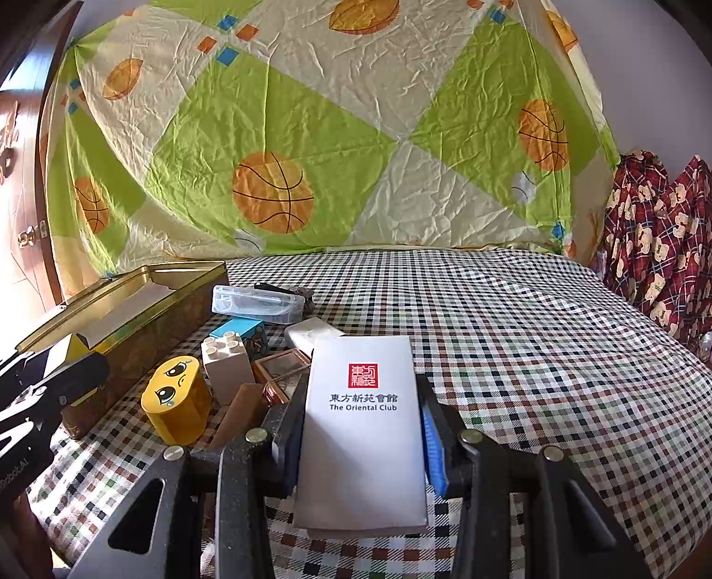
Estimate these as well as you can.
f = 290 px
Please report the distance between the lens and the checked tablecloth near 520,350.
8.5 inches
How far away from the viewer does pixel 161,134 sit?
16.4 inches
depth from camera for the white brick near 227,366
6.6 inches
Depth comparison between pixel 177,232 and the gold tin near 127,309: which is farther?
pixel 177,232
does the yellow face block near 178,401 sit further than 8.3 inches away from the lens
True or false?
false
